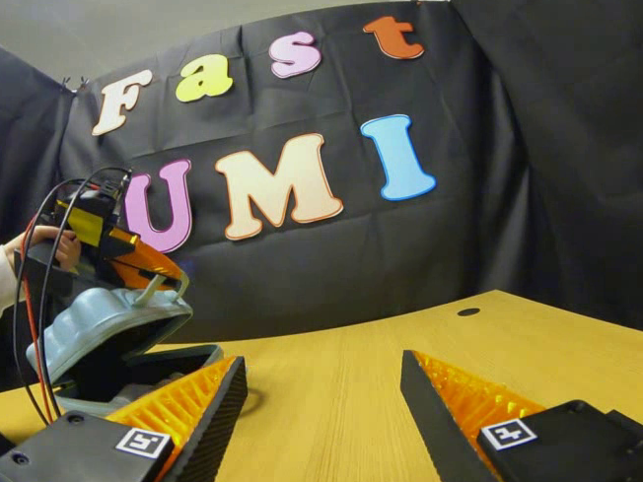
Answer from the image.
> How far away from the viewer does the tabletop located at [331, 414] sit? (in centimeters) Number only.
34.4
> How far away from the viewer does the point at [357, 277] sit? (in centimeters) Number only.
85.9
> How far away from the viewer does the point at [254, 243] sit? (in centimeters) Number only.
89.8
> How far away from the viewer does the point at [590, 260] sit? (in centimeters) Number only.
64.6
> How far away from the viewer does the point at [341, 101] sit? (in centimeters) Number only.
95.2
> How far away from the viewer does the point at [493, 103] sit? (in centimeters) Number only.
87.3
